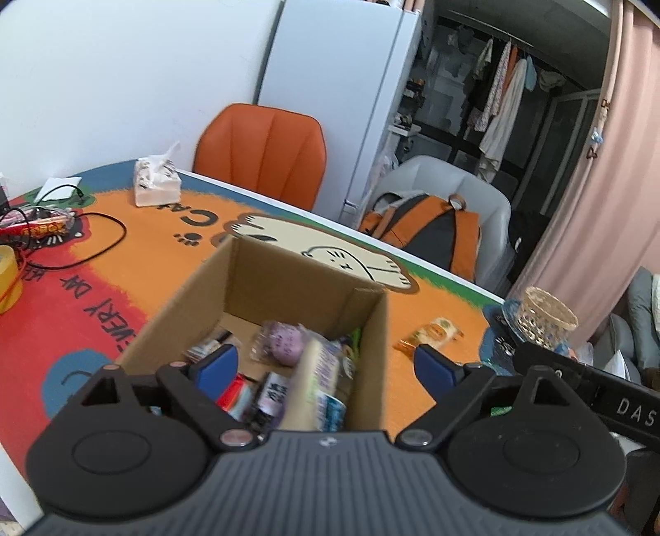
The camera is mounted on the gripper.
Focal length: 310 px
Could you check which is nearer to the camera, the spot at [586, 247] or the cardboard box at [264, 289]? cardboard box at [264, 289]
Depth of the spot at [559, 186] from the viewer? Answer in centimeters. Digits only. 187.1
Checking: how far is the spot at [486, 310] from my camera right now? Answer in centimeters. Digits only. 50.9
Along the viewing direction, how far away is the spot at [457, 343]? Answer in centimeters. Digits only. 40.7
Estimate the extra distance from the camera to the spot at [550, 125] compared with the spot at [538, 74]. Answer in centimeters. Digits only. 44.3
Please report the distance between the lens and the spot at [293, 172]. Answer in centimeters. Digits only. 108.3
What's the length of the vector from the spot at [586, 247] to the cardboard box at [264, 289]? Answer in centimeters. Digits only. 181.3
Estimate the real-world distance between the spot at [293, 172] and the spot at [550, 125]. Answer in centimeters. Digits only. 289.8
